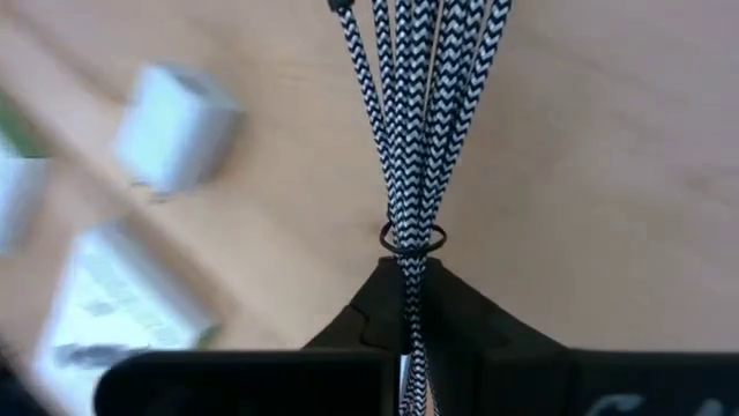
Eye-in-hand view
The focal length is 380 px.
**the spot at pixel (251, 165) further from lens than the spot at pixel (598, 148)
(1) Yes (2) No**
1

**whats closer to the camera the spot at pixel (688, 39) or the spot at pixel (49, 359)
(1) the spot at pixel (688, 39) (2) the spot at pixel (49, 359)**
1

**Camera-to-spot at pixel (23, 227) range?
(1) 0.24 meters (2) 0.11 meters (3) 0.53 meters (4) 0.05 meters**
1

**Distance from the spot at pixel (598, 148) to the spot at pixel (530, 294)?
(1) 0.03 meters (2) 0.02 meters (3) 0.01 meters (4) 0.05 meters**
4

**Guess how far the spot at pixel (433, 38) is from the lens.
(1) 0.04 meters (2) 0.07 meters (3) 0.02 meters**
2

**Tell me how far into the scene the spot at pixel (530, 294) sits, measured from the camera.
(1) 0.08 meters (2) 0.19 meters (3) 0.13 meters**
3

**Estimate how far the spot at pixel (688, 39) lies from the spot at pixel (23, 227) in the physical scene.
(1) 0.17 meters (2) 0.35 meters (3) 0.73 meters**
2

